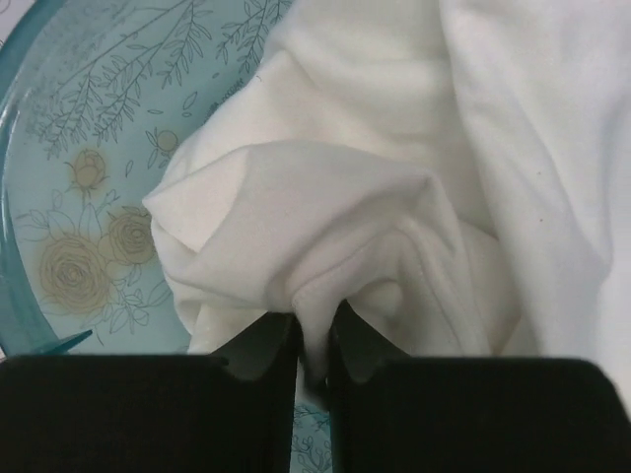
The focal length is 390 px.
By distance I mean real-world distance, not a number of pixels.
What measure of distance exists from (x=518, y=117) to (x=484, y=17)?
0.111 ft

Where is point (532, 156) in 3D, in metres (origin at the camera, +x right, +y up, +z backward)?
(0.070, 0.027, -0.124)

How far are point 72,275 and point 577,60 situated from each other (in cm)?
23.9

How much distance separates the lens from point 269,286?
11.5cm

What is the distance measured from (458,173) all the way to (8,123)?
8.41 inches

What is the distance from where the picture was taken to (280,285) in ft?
0.383

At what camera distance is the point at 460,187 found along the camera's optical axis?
0.481ft

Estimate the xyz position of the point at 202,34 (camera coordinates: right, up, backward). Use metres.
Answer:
(-0.050, 0.090, -0.169)

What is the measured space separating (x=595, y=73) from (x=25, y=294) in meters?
0.276

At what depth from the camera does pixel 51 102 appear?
185 millimetres

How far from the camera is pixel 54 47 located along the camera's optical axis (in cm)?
17.9

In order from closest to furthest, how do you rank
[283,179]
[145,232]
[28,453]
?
[28,453] < [283,179] < [145,232]

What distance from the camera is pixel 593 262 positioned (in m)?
0.129

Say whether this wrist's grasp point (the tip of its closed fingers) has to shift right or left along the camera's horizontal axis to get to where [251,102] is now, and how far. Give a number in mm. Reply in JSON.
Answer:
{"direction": "left", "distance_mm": 23}

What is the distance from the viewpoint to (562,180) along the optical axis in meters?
0.127

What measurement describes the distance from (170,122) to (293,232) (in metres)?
0.102

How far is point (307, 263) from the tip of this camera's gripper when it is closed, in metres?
0.034

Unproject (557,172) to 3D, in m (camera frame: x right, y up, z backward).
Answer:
(0.080, 0.022, -0.126)

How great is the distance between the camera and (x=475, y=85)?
12.3cm

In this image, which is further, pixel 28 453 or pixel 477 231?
pixel 477 231

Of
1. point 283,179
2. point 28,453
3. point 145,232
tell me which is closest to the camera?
point 28,453

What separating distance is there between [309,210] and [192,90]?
9.9 cm

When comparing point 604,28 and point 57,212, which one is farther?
point 57,212

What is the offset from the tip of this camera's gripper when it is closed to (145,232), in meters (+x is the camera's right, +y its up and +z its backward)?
(-0.083, 0.023, -0.042)

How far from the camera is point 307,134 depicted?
14.8cm

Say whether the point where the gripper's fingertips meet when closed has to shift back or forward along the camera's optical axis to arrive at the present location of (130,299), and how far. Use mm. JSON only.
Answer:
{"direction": "forward", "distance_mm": 50}
